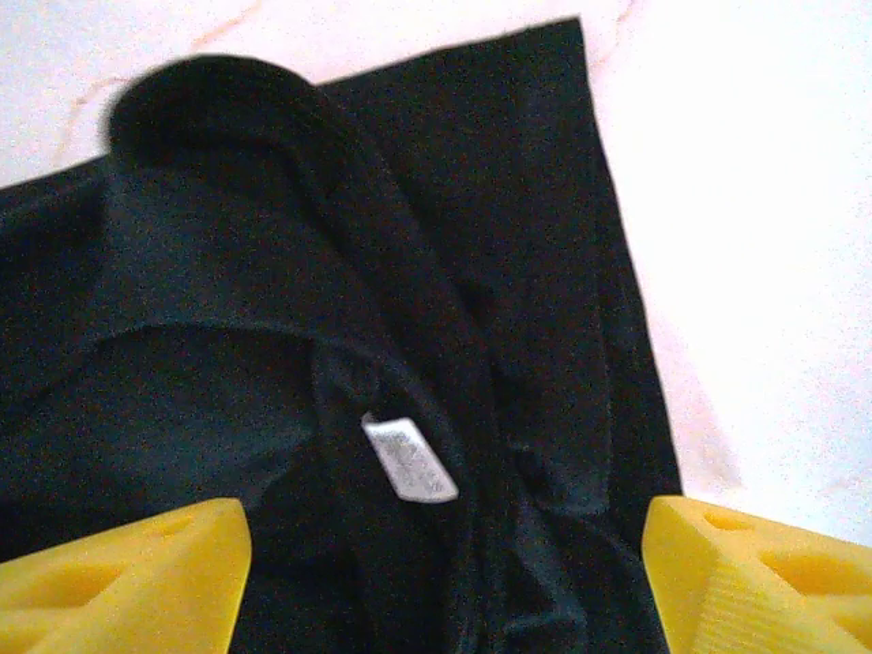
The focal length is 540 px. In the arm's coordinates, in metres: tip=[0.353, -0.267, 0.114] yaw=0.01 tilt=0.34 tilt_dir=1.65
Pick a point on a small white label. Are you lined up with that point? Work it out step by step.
Small white label: pixel (409, 461)
Spot straight below the gripper: (449, 446)
Error right in the picture ≈ -0.010 m
Error up in the picture ≈ -0.005 m
Picture right, in the arm's axes = (cos(yaw), sin(yaw)) = (cos(0.01), sin(0.01)) = (1.000, 0.010)
Picture up, in the arm's axes = (-sin(yaw), cos(yaw)) = (-0.010, 1.000)
Move = error right × picture right + error up × picture up = -0.010 × (1.000, 0.010) + (-0.005) × (-0.010, 1.000) = (-0.010, -0.005) m
Target = tip + move = (0.353, -0.267) + (-0.010, -0.005) = (0.343, -0.272) m
Distance to move = √((-0.010)² + (-0.005)²) = 0.011 m
Lined up (within 0.02 m)? 0.011 < 0.02, so yes
